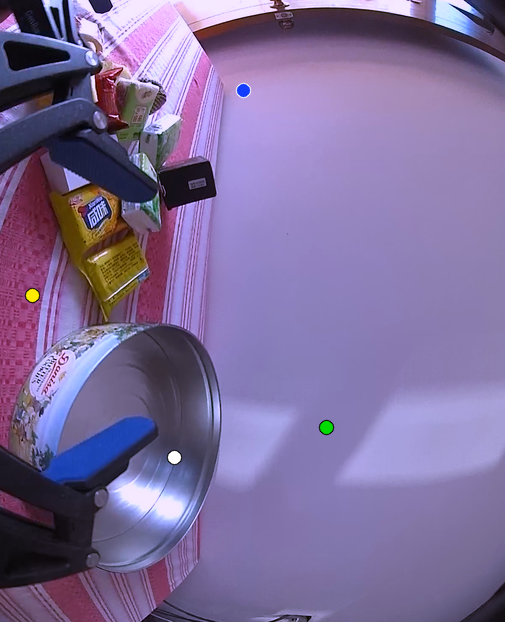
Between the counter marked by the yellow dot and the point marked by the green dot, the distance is 40.7 cm.
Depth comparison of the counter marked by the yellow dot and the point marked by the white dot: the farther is the point marked by the white dot.
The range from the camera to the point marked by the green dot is 36.4 cm.
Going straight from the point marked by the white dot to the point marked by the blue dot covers 80.6 cm.
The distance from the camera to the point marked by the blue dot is 49.4 cm.
